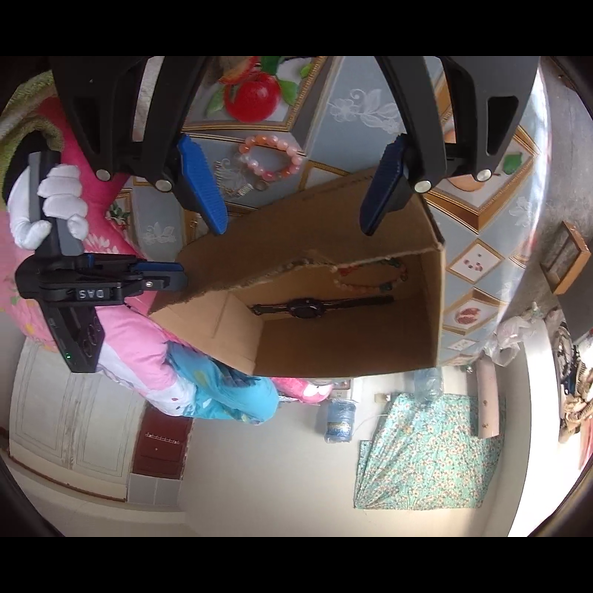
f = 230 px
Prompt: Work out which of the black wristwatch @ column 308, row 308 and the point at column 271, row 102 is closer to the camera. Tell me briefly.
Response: The nearer one is the point at column 271, row 102.

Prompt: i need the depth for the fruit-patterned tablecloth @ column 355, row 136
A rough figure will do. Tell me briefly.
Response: Depth: 16 cm.

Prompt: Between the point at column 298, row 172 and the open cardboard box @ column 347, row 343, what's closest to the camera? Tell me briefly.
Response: The point at column 298, row 172 is in front.

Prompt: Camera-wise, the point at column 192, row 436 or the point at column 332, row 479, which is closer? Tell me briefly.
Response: The point at column 332, row 479 is closer to the camera.

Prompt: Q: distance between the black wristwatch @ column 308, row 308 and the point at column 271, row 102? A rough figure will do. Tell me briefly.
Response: Straight line: 28 cm.

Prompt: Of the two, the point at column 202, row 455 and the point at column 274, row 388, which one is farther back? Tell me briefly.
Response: My answer is the point at column 202, row 455.

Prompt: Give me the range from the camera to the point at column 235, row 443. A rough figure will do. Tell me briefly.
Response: Its depth is about 212 cm.

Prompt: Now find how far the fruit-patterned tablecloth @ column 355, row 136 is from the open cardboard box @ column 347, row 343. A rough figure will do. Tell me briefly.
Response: Around 26 cm.

